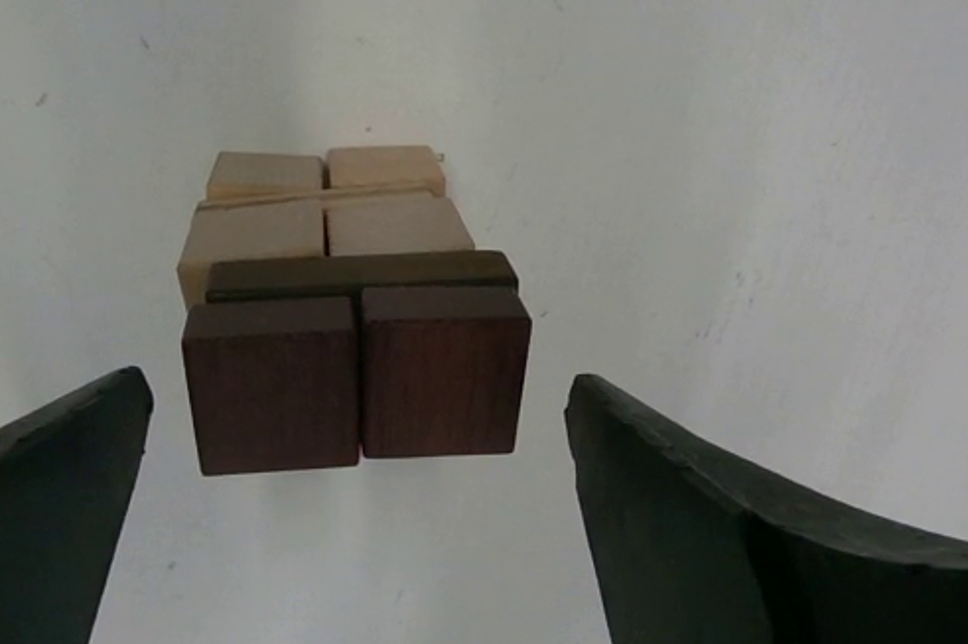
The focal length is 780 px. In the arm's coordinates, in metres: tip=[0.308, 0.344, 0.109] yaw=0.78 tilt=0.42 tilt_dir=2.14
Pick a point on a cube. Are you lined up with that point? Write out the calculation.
Cube: at (273, 365)
Spot straight below the gripper: (355, 387)
Offset right in the picture ≈ -0.014 m
Offset up in the picture ≈ 0.011 m
Picture right, in the arm's axes = (cos(yaw), sin(yaw)) = (cos(0.78), sin(0.78)) = (0.711, 0.703)
Picture up, in the arm's axes = (-sin(yaw), cos(yaw)) = (-0.703, 0.711)
Move = offset right × picture right + offset up × picture up = -0.014 × (0.711, 0.703) + 0.011 × (-0.703, 0.711) = (-0.018, -0.002) m
New position = tip + move = (0.308, 0.344) + (-0.018, -0.002) = (0.290, 0.342) m
Distance to move = √((-0.018)² + (-0.002)²) = 0.018 m
Lined up (within 0.02 m)? 0.018 < 0.02, so yes
